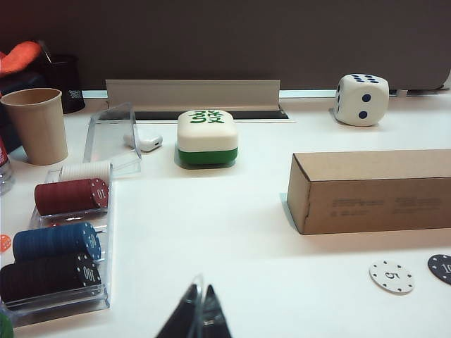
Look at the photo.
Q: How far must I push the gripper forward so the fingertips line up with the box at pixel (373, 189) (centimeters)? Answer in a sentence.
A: Projected onto the approach axis, the distance from the fingertips to the box at pixel (373, 189) comes to 21.2 centimeters.
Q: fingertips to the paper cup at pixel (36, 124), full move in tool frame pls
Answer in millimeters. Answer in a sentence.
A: Measured from the fingertips in the gripper's frame, the paper cup at pixel (36, 124) lies 253 millimeters to the left, 76 millimeters down and 336 millimeters forward.
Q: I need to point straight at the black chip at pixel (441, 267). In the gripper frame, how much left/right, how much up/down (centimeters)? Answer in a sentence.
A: The in-plane displacement from the gripper axis to the black chip at pixel (441, 267) amounts to 20.7 centimeters to the right and 15.0 centimeters down.
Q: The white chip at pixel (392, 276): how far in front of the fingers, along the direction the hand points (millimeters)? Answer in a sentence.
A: The remaining forward travel before the fingers are even with the white chip at pixel (392, 276) is 147 millimeters.
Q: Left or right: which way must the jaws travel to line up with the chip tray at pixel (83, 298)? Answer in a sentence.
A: Aligning the TCP with the chip tray at pixel (83, 298) requires a shift to the left.
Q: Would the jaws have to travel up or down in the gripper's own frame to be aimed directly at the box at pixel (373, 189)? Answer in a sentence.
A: In the gripper's own frame, pointing straight at the box at pixel (373, 189) requires the gripper to move down.
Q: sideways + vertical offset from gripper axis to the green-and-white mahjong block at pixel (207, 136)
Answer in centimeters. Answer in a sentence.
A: To line the gripper up with the green-and-white mahjong block at pixel (207, 136) in its own frame, it should move 2.7 centimeters to the left and 9.1 centimeters down.
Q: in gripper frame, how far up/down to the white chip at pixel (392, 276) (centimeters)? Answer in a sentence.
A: The up/down offset of the white chip at pixel (392, 276) from the tool axis, in the gripper frame, is 14.9 centimeters down.
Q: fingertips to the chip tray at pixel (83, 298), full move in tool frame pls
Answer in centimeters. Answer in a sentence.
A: The TCP reaches the chip tray at pixel (83, 298) after a tool-frame translation of 10.7 centimeters to the left, 13.0 centimeters down and 10.4 centimeters forward.
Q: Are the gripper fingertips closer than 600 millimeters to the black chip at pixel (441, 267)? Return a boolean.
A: True
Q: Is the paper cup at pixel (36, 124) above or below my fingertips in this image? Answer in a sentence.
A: The paper cup at pixel (36, 124) appears above the fingertips in the image.
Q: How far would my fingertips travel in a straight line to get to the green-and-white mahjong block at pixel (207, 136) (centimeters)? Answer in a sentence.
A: From the end effector fingertips to the green-and-white mahjong block at pixel (207, 136) it is 35.0 centimeters.
